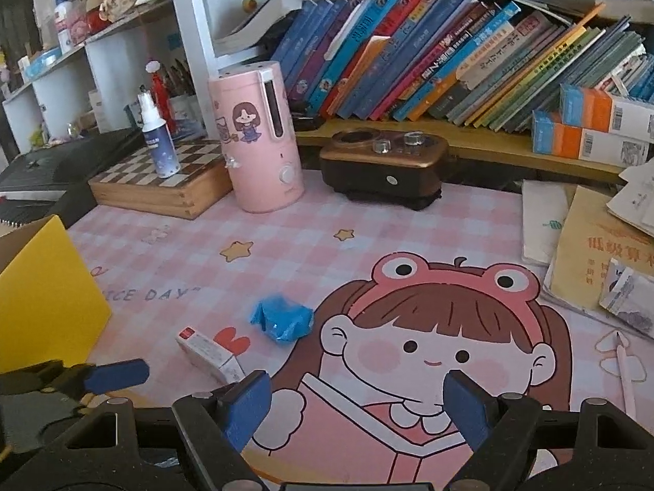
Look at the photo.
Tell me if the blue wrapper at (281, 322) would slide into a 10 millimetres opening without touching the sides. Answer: no
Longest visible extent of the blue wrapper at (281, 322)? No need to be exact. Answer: about 44 millimetres
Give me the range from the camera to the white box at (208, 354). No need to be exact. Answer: about 238 millimetres
